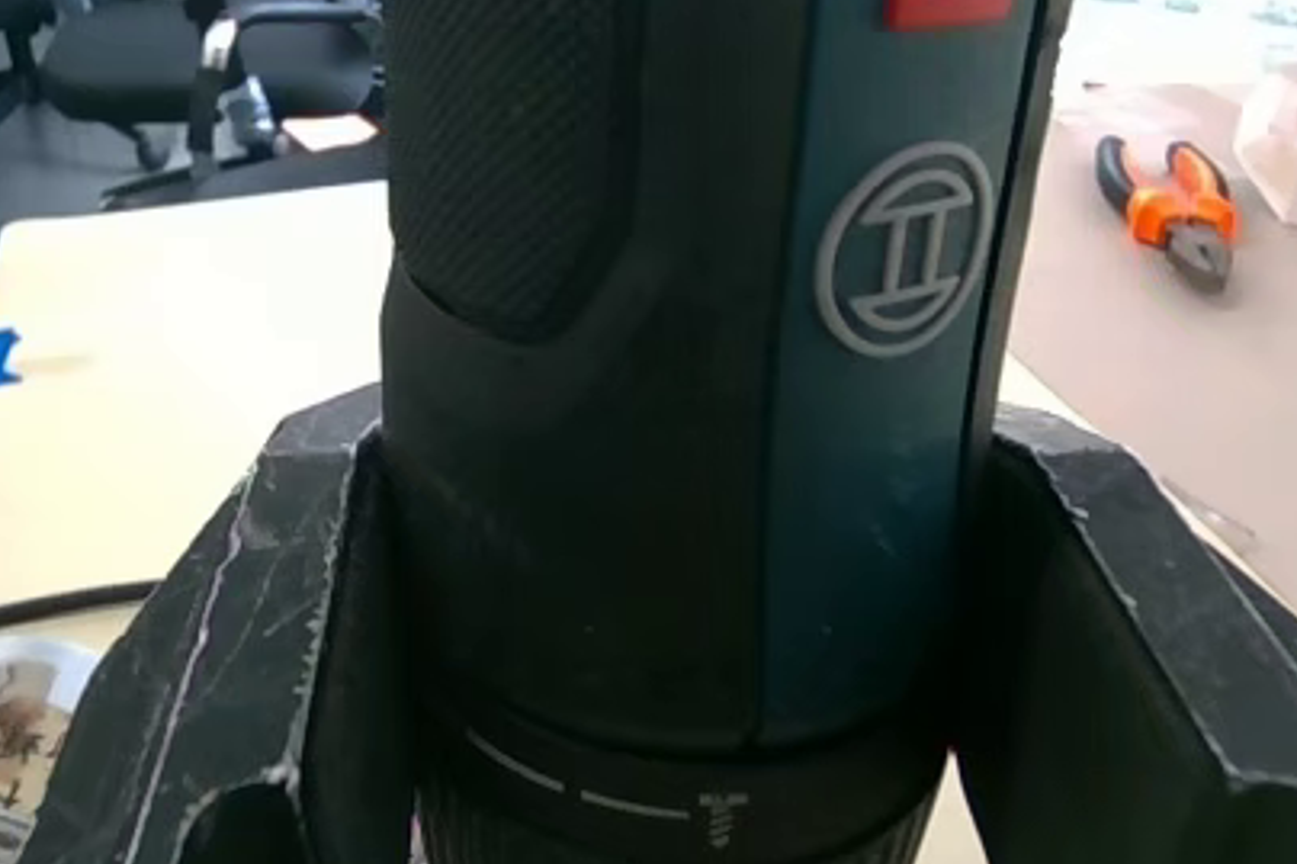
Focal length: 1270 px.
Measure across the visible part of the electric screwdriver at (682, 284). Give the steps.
Actual size ≈ 3.3 cm
Endpoints: (393, 284), (1009, 284)
Size in pixels = 1009 − 393 = 616 px
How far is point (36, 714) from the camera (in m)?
0.251
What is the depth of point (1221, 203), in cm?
56.0
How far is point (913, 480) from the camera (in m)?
0.068
